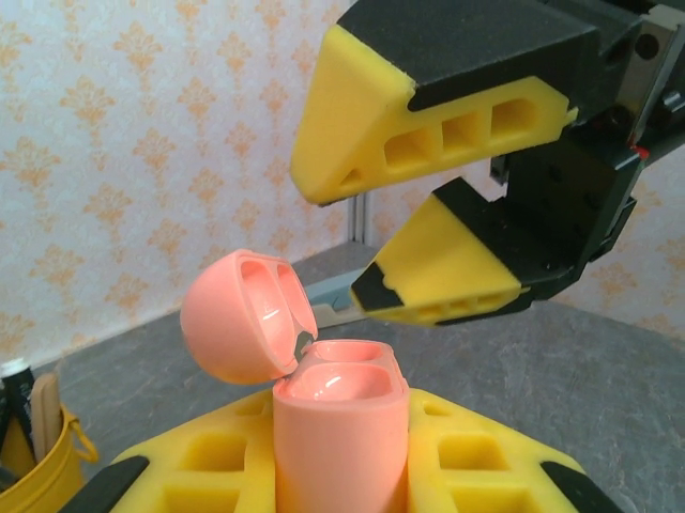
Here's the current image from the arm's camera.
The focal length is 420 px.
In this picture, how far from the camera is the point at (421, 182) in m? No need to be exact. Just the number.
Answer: 0.81
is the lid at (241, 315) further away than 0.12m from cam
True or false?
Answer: False.
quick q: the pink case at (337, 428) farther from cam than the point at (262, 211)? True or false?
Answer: False.
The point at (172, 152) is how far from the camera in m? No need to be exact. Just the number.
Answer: 0.58
